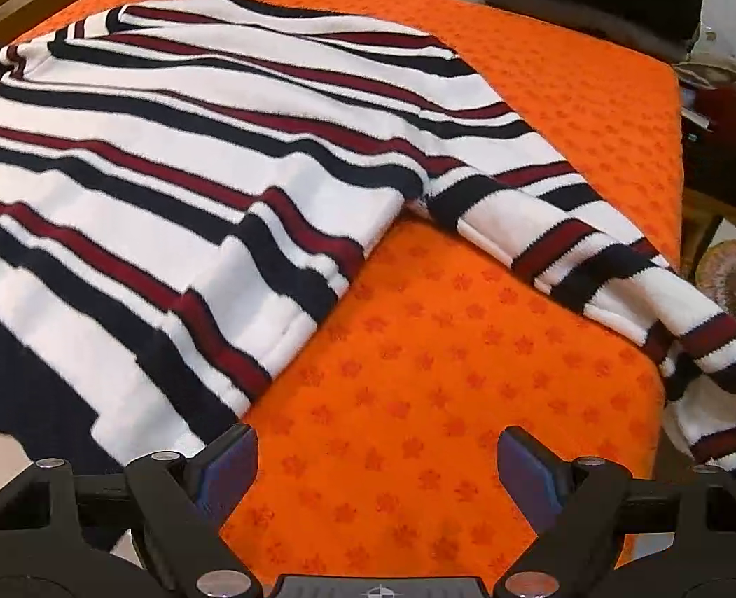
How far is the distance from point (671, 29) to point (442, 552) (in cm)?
58.6

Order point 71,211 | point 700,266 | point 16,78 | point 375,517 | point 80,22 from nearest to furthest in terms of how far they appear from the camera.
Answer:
1. point 375,517
2. point 71,211
3. point 16,78
4. point 80,22
5. point 700,266

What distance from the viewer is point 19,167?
35.4cm

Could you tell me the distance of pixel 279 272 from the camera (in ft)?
0.920

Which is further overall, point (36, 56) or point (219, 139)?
point (36, 56)

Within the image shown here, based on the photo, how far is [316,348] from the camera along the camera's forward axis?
0.884 feet

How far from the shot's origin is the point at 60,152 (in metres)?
0.360

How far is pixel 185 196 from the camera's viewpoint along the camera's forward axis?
1.072ft

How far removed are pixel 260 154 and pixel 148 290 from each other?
129 millimetres

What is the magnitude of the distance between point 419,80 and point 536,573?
40.8 cm

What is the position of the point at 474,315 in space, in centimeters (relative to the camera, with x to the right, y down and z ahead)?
(5.8, 0.9, 28.5)

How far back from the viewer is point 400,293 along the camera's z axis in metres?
0.292

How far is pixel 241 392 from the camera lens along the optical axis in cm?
23.8

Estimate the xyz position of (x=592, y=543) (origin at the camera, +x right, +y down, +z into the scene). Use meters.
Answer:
(0.033, 0.037, 0.068)

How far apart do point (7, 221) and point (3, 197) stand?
4.9 cm

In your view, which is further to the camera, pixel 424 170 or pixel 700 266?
pixel 700 266

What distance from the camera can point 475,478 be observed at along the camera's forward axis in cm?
23.0

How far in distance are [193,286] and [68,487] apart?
180mm

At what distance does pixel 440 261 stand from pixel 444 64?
0.204 m

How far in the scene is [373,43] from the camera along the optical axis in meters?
0.446

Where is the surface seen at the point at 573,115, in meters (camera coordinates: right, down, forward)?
(0.178, -0.160, 0.413)

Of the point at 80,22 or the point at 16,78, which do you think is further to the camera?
the point at 80,22

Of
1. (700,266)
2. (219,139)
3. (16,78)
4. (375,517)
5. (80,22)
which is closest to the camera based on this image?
(375,517)
